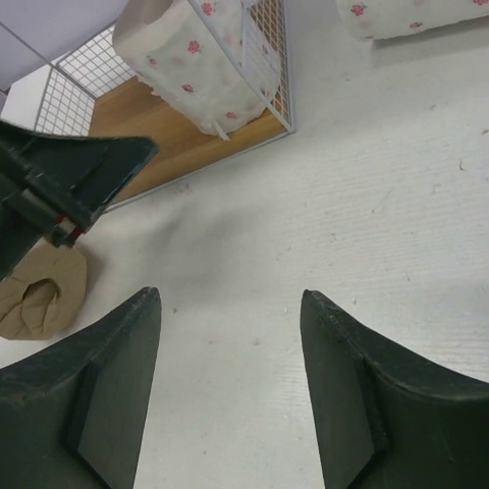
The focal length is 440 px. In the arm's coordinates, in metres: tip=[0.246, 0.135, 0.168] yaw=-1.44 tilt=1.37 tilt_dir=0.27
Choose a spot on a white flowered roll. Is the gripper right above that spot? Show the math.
White flowered roll: pixel (386, 24)
Where the gripper would land: (385, 372)
Offset right in the image ≈ 0.050 m
Offset up in the image ≈ 0.246 m
Image right, in the arm's axes = (cos(yaw), sin(yaw)) = (cos(-1.44), sin(-1.44)) = (0.130, -0.991)
Image up, in the arm's axes = (-sin(yaw), cos(yaw)) = (0.991, 0.130)
Move = offset right × image right + offset up × image up = 0.050 × (0.130, -0.991) + 0.246 × (0.991, 0.130) = (0.250, -0.018) m
New position = tip + move = (0.246, 0.135) + (0.250, -0.018) = (0.496, 0.117) m
Distance to move = √(0.250² + (-0.018)²) = 0.251 m
Lined up (within 0.02 m)? 0.251 ≥ 0.02, so no
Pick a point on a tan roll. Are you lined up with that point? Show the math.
Tan roll: pixel (30, 310)
Where the gripper would land: (385, 372)
Offset right in the image ≈ -0.322 m
Offset up in the image ≈ 0.084 m
Image right, in the arm's axes = (cos(yaw), sin(yaw)) = (cos(-1.44), sin(-1.44)) = (0.130, -0.991)
Image up, in the arm's axes = (-sin(yaw), cos(yaw)) = (0.991, 0.130)
Move = offset right × image right + offset up × image up = -0.322 × (0.130, -0.991) + 0.084 × (0.991, 0.130) = (0.041, 0.330) m
New position = tip + move = (0.246, 0.135) + (0.041, 0.330) = (0.287, 0.465) m
Distance to move = √(0.041² + 0.330²) = 0.333 m
Lined up (within 0.02 m)? 0.333 ≥ 0.02, so no
